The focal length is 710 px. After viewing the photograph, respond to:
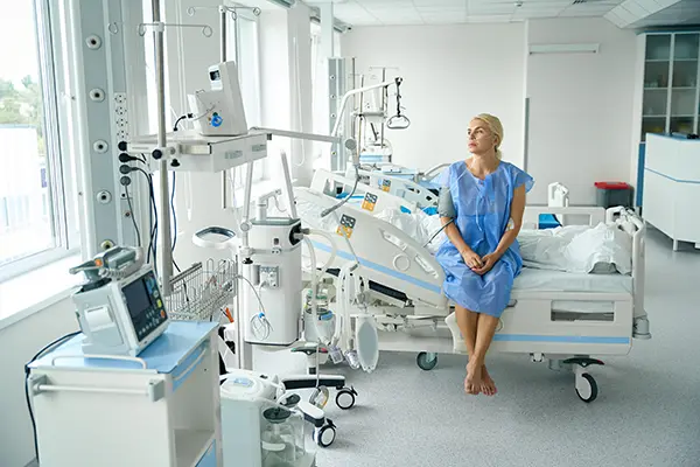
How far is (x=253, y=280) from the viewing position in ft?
9.73

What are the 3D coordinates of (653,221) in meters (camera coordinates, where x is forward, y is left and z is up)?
(7.40, -3.15, 0.13)

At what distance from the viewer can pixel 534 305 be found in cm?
337

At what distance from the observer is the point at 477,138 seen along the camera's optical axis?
11.5 feet

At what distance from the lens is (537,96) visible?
30.8ft

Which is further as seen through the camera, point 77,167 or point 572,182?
point 572,182

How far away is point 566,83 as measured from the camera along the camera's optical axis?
9.31 m

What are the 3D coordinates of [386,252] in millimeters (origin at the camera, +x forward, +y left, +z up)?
(3428, -176, -92)

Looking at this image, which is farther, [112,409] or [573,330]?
[573,330]

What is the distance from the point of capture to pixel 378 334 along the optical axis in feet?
11.9

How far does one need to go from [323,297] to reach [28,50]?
1800 millimetres

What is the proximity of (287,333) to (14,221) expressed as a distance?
1.44 meters

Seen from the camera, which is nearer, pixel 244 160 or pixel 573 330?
pixel 244 160

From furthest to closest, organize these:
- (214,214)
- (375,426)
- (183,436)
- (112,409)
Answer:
1. (214,214)
2. (375,426)
3. (183,436)
4. (112,409)

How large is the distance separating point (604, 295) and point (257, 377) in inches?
69.2

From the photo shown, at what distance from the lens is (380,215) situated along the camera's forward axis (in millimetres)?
4289

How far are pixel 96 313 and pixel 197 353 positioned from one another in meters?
0.32

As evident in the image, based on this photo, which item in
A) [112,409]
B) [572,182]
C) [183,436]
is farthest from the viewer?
[572,182]

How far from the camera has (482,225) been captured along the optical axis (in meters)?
3.56

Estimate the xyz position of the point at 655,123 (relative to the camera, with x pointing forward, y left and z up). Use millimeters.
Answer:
(9062, -3871, 1399)

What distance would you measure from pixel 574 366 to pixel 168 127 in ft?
8.73

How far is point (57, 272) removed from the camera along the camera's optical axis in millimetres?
3299

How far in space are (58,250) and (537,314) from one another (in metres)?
2.36
